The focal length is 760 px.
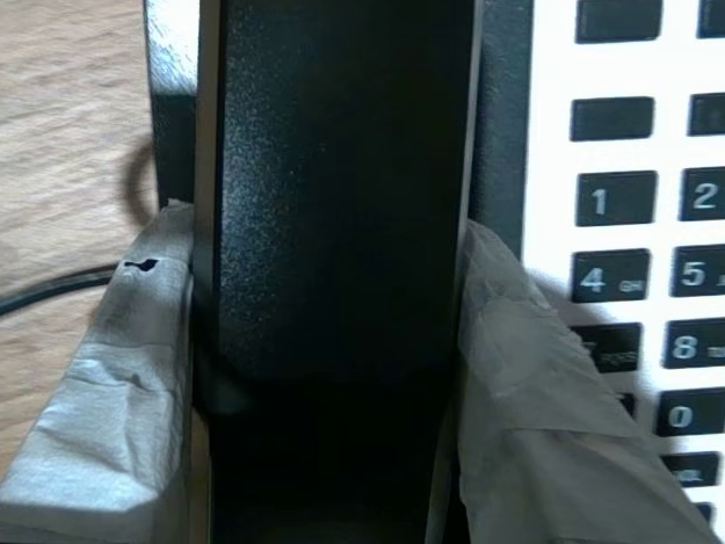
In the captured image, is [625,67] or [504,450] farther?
[625,67]

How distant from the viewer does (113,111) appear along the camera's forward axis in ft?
0.61

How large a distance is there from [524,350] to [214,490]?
4.2 centimetres

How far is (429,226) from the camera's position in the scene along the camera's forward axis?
0.299ft

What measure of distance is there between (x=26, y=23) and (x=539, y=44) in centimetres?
12.3

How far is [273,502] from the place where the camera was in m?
0.10

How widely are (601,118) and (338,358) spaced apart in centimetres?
8.8

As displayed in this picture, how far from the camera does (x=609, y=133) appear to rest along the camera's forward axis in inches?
6.08

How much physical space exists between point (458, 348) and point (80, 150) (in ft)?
0.42

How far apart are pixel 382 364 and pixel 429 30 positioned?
0.04 metres

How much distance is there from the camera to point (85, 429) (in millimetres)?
68

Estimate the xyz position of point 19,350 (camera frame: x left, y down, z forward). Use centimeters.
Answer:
(9.1, 2.1, 18.8)

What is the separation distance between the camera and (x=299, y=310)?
0.299ft

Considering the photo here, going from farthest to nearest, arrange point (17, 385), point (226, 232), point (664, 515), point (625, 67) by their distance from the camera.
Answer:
point (17, 385), point (625, 67), point (226, 232), point (664, 515)

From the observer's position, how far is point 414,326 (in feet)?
0.31

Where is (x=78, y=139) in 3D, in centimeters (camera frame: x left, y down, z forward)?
(7.3, -3.4, 18.5)

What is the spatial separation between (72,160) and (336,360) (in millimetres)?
123

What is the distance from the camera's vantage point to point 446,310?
0.09m

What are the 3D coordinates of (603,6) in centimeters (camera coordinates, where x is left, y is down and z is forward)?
(-4.5, -5.0, 14.9)

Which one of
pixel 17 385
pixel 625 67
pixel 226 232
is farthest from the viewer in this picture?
pixel 17 385

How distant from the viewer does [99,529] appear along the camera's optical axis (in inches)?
2.30

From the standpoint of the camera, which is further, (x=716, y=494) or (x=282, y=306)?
(x=716, y=494)

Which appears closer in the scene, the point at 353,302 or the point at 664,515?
the point at 664,515
